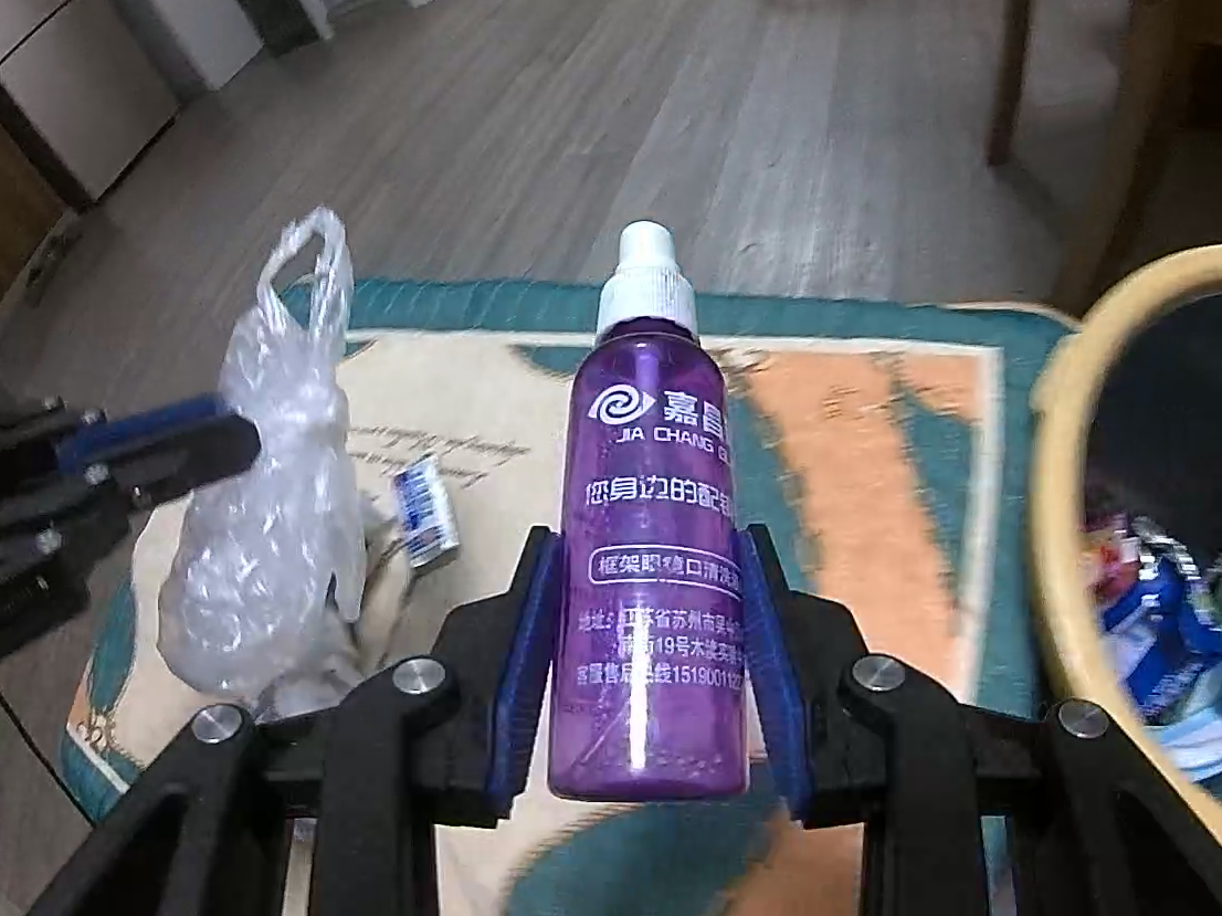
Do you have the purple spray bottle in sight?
Yep
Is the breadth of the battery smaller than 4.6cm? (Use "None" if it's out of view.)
None
